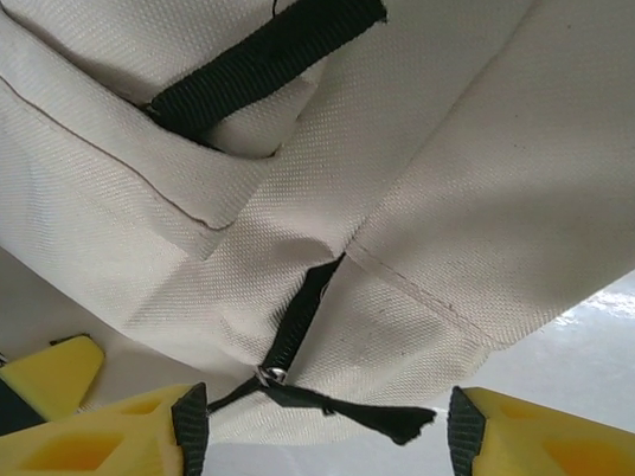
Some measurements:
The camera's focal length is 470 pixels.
Tell me how far into the scene pixel (160, 417) sits, measured from the camera. Give it in mm. Tell me briefly. Answer: About 76 millimeters from the camera.
Tell me how far into the scene pixel (571, 422) sits, measured from the camera. Give it in mm. Tell me briefly. Answer: About 74 millimeters from the camera.
Tell me how far into the scene pixel (483, 430) sits, measured from the camera. Give it in mm. Tell me briefly. Answer: About 75 millimeters from the camera.
